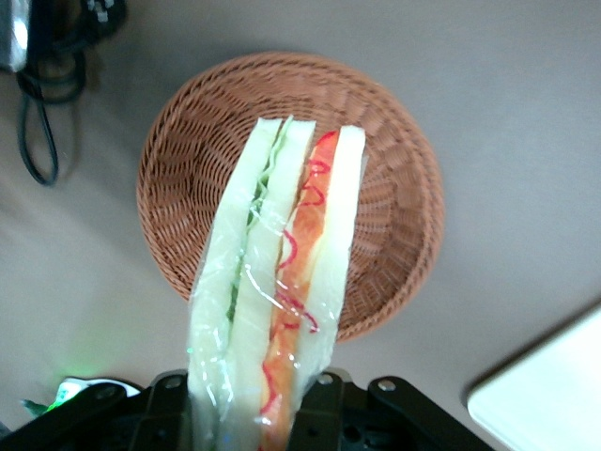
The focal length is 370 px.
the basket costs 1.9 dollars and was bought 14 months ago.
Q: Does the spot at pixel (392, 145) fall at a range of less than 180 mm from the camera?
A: no
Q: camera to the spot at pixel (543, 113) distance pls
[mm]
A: 328 mm
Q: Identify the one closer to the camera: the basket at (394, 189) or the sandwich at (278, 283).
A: the sandwich
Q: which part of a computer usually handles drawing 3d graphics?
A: the gpu
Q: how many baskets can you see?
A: just one
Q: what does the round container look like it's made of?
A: woven wicker
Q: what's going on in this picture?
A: a black gripper is holding a sandwich in clear wrapping above a round brown basket on a light grey surface.
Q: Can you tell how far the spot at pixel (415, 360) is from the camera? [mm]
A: 450 mm
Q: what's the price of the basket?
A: 1.9 dollars
